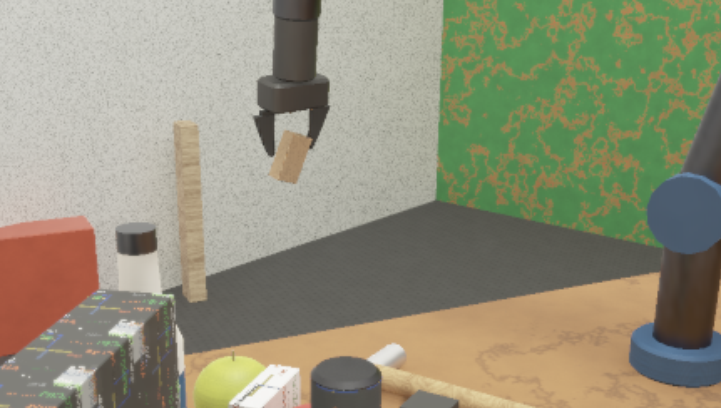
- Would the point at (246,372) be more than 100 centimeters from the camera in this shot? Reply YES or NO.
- NO
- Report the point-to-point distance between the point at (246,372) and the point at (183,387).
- 11.7 centimeters
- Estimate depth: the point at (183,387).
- 73.8 centimeters
